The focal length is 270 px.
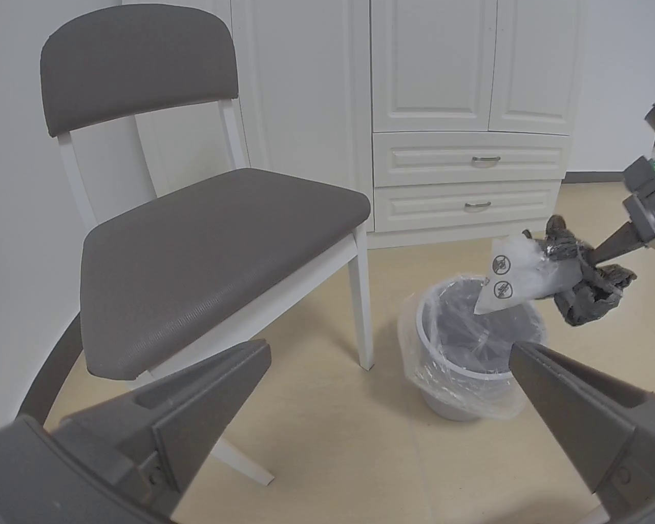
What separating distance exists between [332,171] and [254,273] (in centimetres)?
64.8

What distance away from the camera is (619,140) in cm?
101.2

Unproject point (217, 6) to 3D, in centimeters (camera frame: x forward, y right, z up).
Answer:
(53.3, -36.4, 69.4)

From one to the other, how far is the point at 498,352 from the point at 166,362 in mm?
509

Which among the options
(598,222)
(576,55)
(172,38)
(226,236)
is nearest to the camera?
(226,236)

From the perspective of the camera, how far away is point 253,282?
26.3 cm

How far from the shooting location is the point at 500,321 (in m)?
0.454

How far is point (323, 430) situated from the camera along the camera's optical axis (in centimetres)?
53.1

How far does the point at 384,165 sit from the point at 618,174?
2082 millimetres

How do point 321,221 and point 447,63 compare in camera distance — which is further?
point 447,63

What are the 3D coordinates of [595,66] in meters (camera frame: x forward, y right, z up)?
(0.774, 1.575, 1.137)

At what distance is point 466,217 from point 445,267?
0.225 metres

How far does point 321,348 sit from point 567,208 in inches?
56.71

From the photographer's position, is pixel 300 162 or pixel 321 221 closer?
pixel 321 221

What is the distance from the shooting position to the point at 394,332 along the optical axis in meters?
0.705

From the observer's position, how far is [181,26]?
1.209 ft

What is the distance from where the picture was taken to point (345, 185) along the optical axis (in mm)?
862

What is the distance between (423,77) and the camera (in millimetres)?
624

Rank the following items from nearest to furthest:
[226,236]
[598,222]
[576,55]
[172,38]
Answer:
[226,236], [172,38], [576,55], [598,222]

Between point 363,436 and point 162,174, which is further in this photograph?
point 162,174

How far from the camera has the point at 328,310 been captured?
2.645ft

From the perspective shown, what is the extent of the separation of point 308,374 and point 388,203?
600 mm

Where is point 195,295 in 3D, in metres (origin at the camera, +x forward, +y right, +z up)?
(0.244, -0.123, -0.033)
